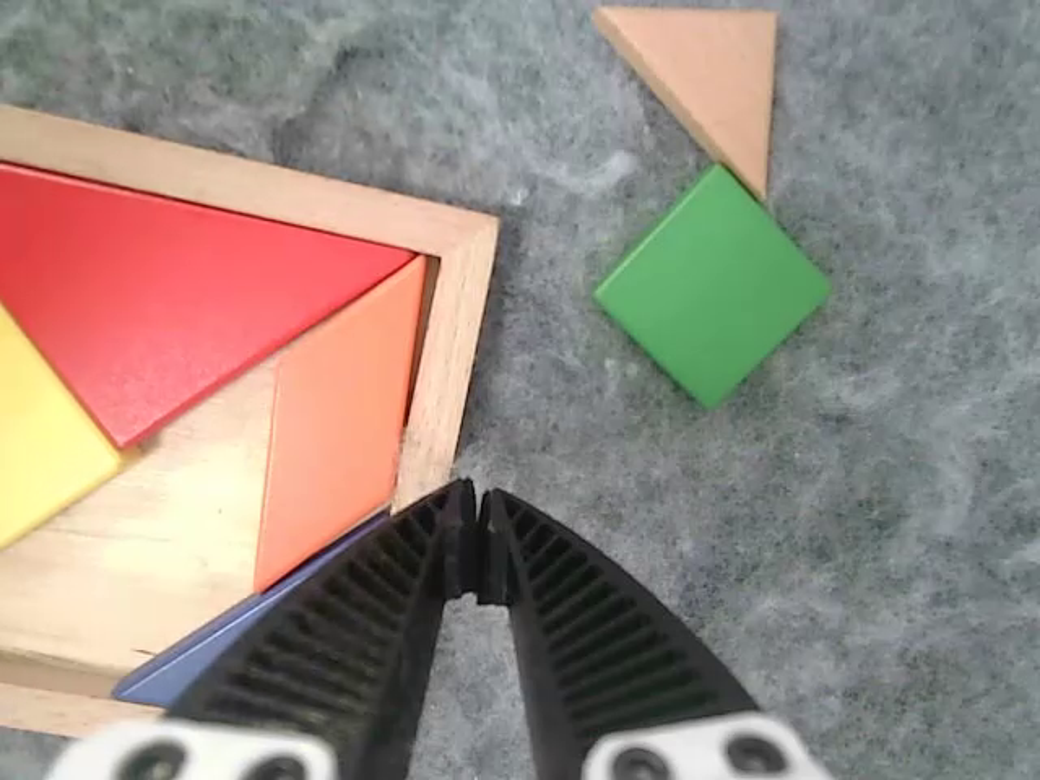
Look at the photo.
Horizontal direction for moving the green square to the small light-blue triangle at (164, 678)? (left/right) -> left
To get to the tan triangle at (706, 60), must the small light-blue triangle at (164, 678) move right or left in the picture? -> right
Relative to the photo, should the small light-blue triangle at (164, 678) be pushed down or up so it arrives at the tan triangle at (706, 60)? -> up
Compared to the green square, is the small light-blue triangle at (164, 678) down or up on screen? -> down
